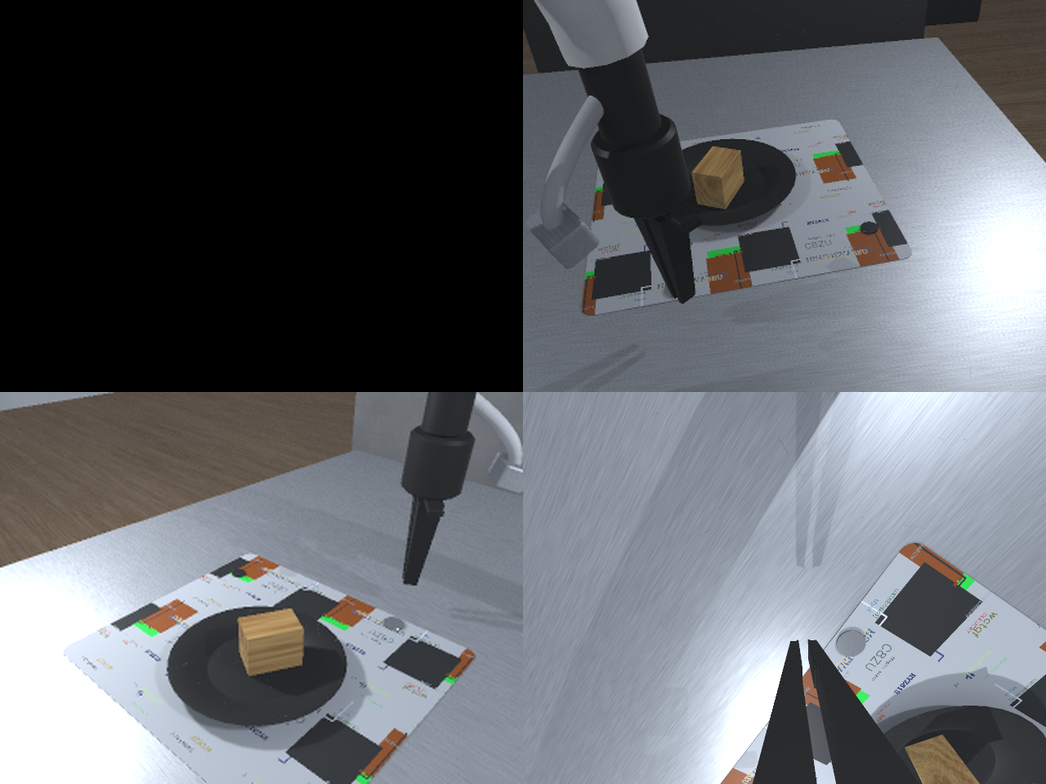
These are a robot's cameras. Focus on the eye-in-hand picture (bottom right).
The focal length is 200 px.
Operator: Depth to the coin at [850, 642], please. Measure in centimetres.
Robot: 16.8 centimetres
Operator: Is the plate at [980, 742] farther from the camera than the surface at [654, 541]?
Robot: yes
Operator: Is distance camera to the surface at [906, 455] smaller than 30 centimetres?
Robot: yes
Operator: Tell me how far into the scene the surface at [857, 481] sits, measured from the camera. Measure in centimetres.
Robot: 13.7 centimetres
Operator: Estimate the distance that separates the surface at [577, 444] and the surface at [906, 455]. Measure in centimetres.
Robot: 21.9 centimetres
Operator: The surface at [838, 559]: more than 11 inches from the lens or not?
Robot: no
